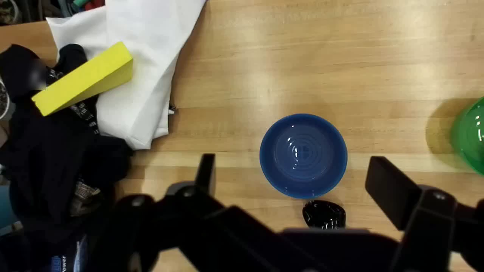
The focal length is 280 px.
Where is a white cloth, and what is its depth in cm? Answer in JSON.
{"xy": [152, 23], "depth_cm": 47.3}
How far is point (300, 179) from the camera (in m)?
0.43
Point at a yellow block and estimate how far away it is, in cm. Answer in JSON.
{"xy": [106, 72], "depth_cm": 44.8}
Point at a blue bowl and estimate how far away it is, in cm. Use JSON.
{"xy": [303, 155], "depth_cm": 43.0}
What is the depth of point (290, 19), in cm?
43.9
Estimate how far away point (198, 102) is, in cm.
48.9
